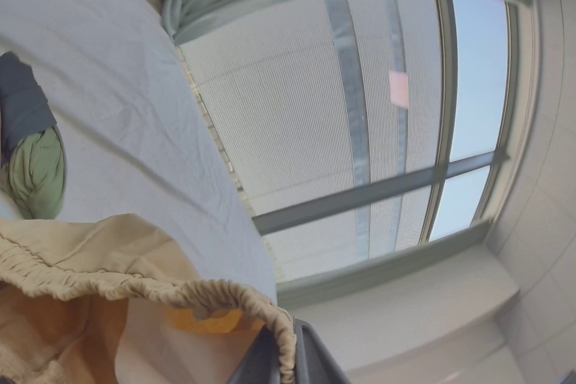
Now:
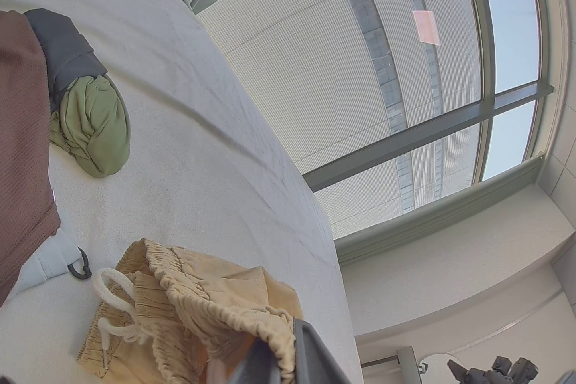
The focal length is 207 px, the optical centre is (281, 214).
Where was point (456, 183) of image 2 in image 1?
[409, 238]
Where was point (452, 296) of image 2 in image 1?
[398, 345]
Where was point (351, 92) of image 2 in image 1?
[316, 143]
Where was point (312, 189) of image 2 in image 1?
[262, 232]
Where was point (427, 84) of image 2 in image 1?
[390, 143]
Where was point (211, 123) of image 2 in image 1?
[157, 169]
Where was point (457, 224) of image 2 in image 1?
[409, 275]
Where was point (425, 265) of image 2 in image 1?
[374, 312]
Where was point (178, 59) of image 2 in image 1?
[139, 99]
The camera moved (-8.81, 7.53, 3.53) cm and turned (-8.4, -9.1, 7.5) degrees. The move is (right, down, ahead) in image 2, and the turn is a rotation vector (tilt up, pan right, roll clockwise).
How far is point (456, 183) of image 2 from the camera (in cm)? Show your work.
Same point in image 1: (409, 238)
Lens distortion: too large to triangulate
Depth by eye ~ 163.0 cm
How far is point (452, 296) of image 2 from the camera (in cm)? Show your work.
Same point in image 1: (398, 345)
Lens distortion: too large to triangulate
Depth by eye ~ 150.5 cm
